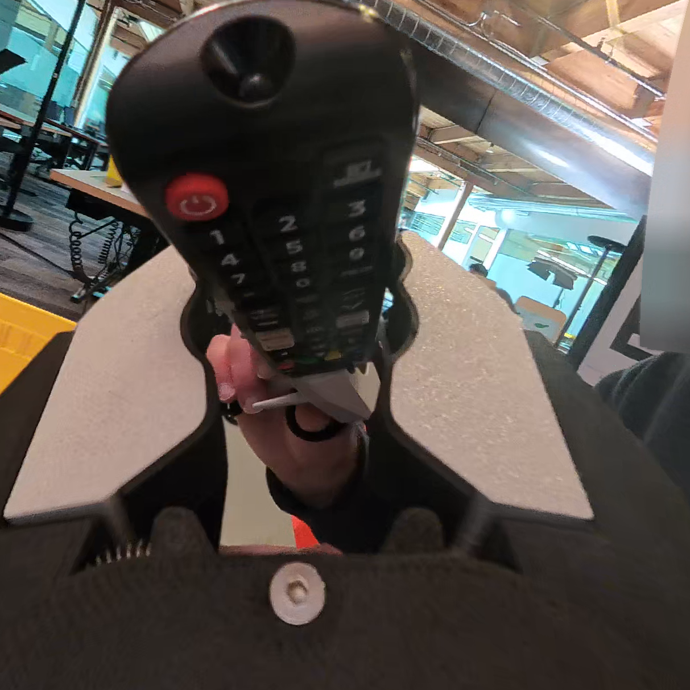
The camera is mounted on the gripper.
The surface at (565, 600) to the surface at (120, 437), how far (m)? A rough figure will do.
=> Around 0.06 metres, point to point.
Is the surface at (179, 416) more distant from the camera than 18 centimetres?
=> No.
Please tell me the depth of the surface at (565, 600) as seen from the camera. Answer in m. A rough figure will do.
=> Somewhere near 0.06 metres.
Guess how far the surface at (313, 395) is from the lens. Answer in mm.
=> Looks like 186 millimetres.
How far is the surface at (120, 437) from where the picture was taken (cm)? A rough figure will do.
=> About 7 centimetres from the camera.
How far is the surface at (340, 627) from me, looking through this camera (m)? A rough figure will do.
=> About 0.05 metres from the camera.
